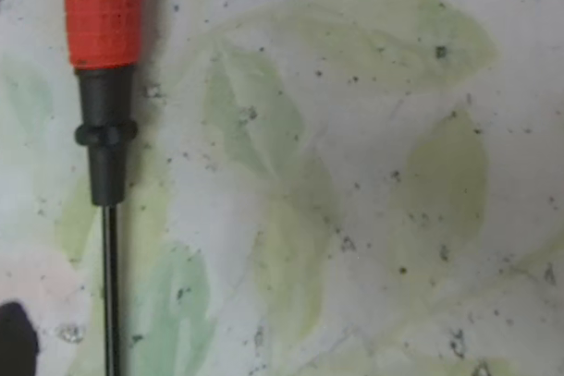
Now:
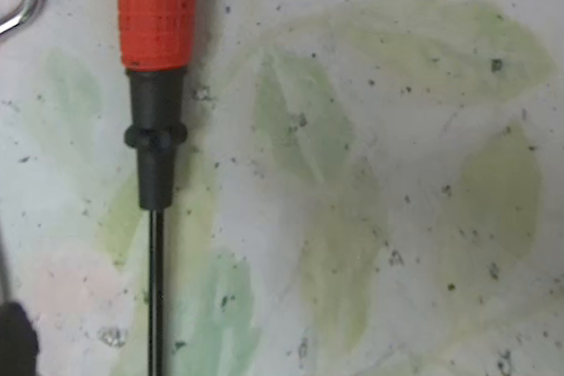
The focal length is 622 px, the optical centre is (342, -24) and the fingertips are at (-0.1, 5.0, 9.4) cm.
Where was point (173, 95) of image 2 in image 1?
[122, 92]
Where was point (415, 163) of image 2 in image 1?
[364, 151]
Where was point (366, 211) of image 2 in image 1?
[317, 199]
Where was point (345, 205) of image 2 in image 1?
[296, 195]
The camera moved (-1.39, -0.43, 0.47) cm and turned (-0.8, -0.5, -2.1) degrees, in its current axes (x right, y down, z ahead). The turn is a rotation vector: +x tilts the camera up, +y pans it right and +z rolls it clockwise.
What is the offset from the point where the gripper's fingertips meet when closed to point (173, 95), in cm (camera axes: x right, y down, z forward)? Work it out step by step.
In image 1: (122, 92)
Lens distortion: small
With the camera's turn undone = (122, 92) rotated by (0.8, 0.5, 2.1) degrees = (125, 75)
Disparity in x = 125 - 173 = -48 px
Pixels from centre = 125 - 342 = -217 px
Depth = (focal length * move right - pixels from centre * move ahead) / disparity = (622 * (-1.39) - (-217) * 0.47) / (-48) = (-864.58 - (-101.99)) / (-48) = -762.59 / (-48) = 15.9 cm
Right of the camera ~ -4.3 cm
Down from the camera ~ 2.8 cm
From the fingertips = (right, down, depth) - fingertips = (-4.3, 2.8, 15.9) - (-0.1, 5.0, 9.4) = (-4.2, -2.2, 6.5) cm
Between the fingers? no
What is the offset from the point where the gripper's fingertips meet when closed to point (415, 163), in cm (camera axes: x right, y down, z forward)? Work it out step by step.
In image 1: (364, 151)
Lens distortion: small
With the camera's turn undone = (364, 151) rotated by (0.8, 0.5, 2.1) degrees = (363, 143)
Disparity in x = 363 - 415 = -52 px
Pixels from centre = 363 - 342 = 21 px
Depth = (focal length * move right - pixels from centre * move ahead) / disparity = (622 * (-1.39) - 21 * 0.47) / (-52) = (-864.58 - 9.87) / (-52) = -874.45 / (-52) = 16.8 cm
Right of the camera ~ 2.0 cm
Down from the camera ~ 4.7 cm
From the fingertips = (right, down, depth) - fingertips = (2.0, 4.7, 16.8) - (-0.1, 5.0, 9.4) = (2.1, -0.3, 7.4) cm
Between the fingers? no
